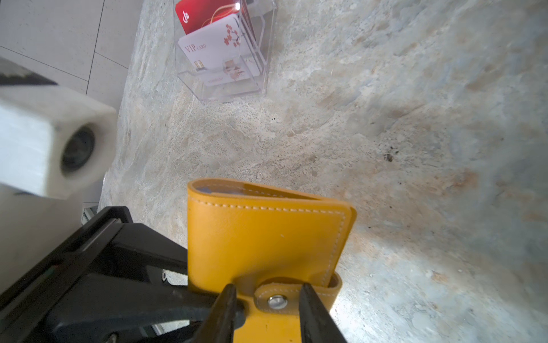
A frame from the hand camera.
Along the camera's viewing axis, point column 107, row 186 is 0.441 m out.
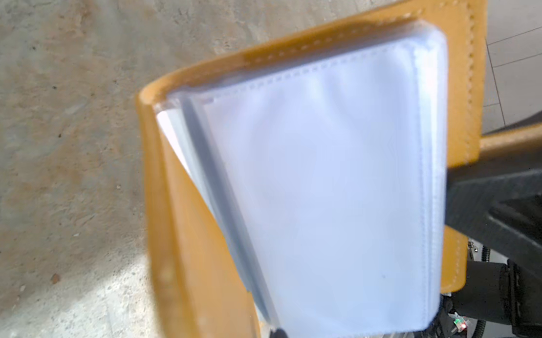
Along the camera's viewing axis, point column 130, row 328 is 0.161 m out.
